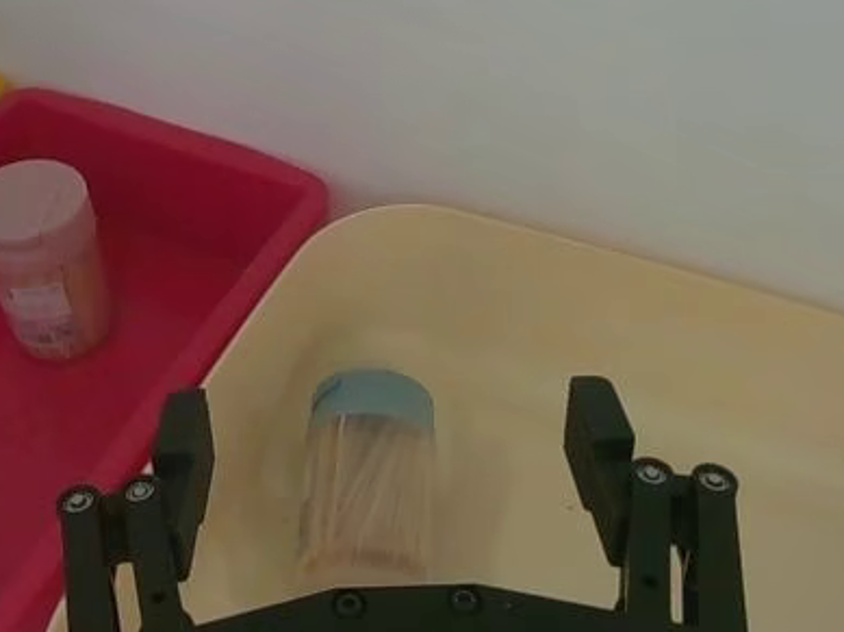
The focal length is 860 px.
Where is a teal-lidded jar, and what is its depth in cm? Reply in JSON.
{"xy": [367, 459], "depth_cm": 31.3}
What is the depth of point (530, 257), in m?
0.351
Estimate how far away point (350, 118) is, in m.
0.367
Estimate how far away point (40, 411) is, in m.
0.365
